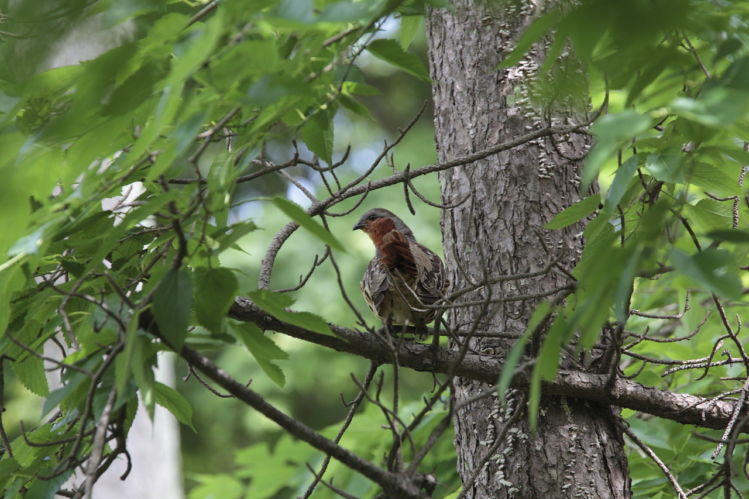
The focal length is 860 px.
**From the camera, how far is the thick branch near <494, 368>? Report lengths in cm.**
roughly 96.4 cm

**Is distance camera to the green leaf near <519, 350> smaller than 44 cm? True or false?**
false

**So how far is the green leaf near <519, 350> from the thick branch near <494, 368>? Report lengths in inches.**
roughly 12.9 in

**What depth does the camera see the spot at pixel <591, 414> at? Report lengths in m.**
roughly 1.003 m

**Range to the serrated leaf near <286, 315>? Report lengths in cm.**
roughly 72.8 cm

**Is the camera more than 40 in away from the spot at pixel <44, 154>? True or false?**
false

